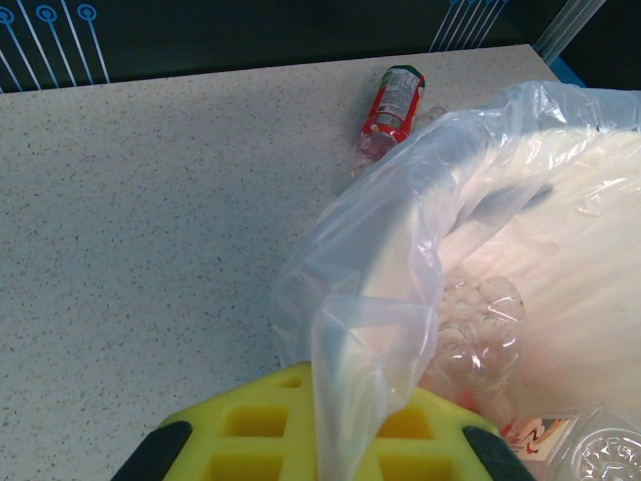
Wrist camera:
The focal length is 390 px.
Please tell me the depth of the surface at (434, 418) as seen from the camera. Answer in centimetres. About 6.5 centimetres.
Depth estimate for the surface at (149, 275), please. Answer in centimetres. About 37.8 centimetres.
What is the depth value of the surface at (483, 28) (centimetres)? About 66.3 centimetres.
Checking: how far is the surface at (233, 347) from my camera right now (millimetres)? About 364 millimetres.
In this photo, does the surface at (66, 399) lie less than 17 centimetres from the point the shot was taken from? No.
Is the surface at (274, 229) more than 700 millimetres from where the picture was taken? No.
